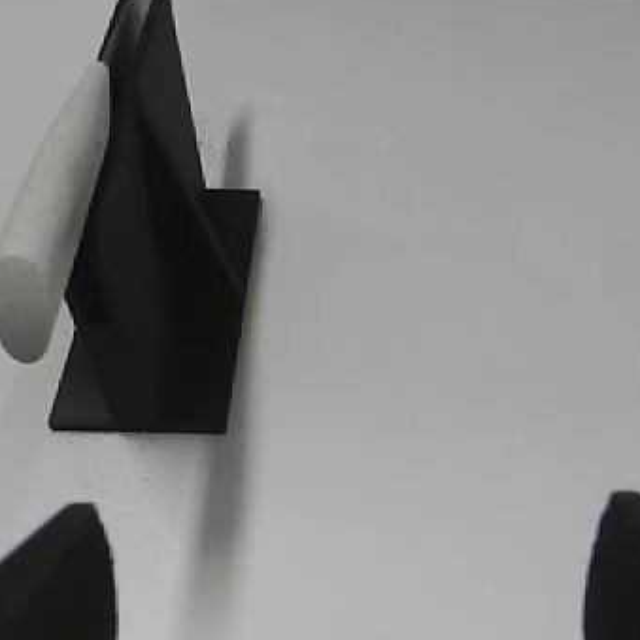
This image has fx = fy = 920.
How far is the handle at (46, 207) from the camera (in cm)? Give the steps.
Real size: about 2.3 cm
Edges: (15, 198), (86, 219)
Apparent size = sqrt((86 - 15)^2 + (219 - 198)^2) = 74 px
Depth = focal length * real size / apparent size = 920 * 2.3 / 74 = 28.6 cm
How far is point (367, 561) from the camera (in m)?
0.372
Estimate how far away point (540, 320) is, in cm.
44.7
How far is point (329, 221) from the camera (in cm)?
48.9
